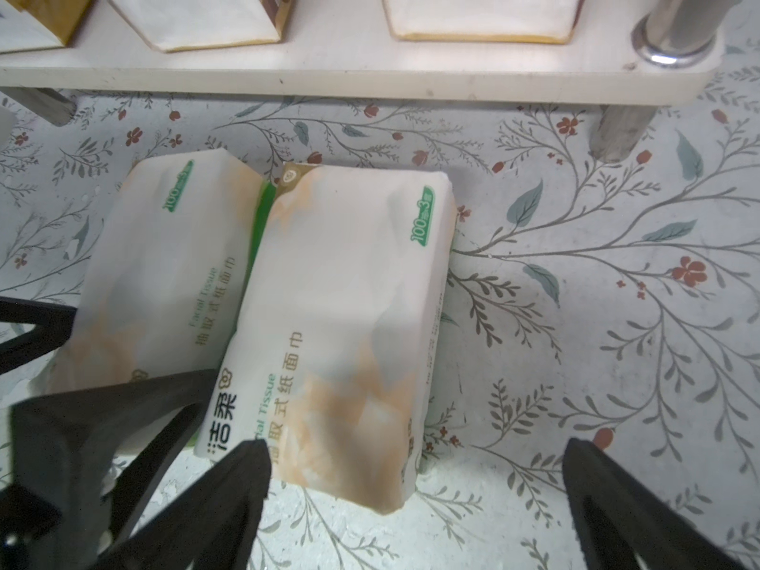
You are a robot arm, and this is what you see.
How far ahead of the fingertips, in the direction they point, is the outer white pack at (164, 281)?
About 6.6 cm.
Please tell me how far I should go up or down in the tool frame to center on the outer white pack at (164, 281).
2.2 cm up.
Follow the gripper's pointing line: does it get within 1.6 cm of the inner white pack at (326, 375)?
No.
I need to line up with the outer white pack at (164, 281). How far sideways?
11.5 cm left.
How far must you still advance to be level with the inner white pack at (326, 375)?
About 3.5 cm.
